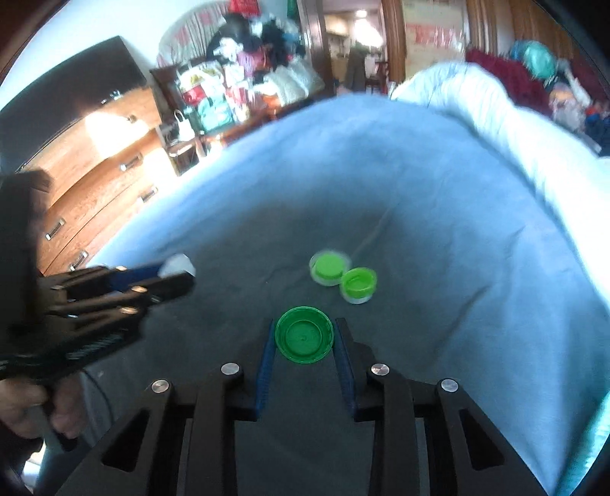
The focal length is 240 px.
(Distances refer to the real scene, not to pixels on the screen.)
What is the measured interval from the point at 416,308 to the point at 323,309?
0.284 feet

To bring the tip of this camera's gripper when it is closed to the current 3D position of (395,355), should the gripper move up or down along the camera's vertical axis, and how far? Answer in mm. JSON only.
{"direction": "down", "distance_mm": 37}

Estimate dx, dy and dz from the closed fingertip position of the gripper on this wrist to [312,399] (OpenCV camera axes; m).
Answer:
(0.008, 0.063, 0.022)

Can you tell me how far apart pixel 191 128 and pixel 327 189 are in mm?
1013

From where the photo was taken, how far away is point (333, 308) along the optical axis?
0.672 ft

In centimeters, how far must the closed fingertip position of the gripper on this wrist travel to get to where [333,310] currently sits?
8.0

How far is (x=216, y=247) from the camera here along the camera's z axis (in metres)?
0.27

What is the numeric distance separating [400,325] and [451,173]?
35.1 centimetres

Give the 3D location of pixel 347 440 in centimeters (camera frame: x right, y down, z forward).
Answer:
(3.3, 12.3, 12.6)

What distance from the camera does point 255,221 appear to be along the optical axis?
30.1cm

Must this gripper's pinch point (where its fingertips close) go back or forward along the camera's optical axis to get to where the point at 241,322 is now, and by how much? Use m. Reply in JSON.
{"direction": "forward", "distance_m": 0.073}

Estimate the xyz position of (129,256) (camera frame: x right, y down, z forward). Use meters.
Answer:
(-0.260, -0.011, 0.287)

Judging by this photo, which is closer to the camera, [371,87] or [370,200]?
[370,200]

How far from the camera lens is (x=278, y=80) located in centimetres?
114.2

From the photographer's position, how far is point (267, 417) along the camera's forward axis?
14.3 centimetres

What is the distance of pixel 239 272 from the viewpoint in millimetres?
243

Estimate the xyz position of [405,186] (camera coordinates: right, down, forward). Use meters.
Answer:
(0.165, -0.122, 0.329)

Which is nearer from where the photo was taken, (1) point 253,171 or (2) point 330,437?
(2) point 330,437

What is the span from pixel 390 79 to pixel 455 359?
6.478 feet

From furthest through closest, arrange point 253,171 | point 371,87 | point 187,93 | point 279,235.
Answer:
1. point 371,87
2. point 187,93
3. point 253,171
4. point 279,235

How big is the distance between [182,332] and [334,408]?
0.15 m

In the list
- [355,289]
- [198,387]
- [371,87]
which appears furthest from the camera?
[371,87]

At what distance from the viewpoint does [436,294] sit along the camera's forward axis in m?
0.20

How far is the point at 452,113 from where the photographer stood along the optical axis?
60.8cm

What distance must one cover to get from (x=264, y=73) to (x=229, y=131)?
0.59 metres

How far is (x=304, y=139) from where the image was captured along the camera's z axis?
1.612 feet
